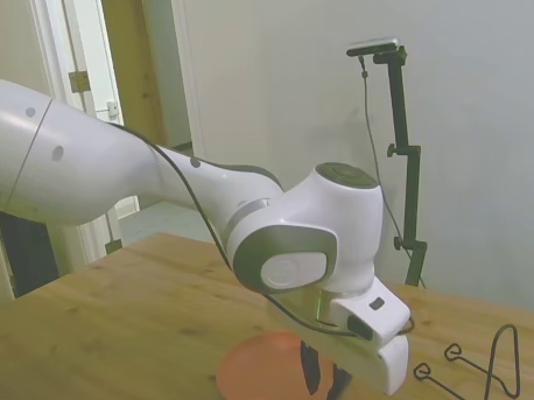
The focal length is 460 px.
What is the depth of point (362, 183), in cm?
46.2
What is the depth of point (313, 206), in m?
0.463
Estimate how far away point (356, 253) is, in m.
0.483
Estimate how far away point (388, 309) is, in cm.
50.8
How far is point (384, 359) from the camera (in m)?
0.498
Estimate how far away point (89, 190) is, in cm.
38.2
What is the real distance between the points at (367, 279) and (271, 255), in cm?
13.4
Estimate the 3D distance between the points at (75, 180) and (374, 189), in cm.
29.0
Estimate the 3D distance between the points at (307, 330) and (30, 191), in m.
0.393
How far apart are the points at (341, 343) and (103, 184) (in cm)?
35.0
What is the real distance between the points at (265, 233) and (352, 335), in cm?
17.5
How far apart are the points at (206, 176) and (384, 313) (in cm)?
25.0
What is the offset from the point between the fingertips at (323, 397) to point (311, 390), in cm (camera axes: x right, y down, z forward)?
-1.7, -1.1, -0.3
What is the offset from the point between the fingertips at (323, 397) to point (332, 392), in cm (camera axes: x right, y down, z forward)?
0.5, -2.3, -3.6
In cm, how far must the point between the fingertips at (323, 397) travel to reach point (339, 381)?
6.9
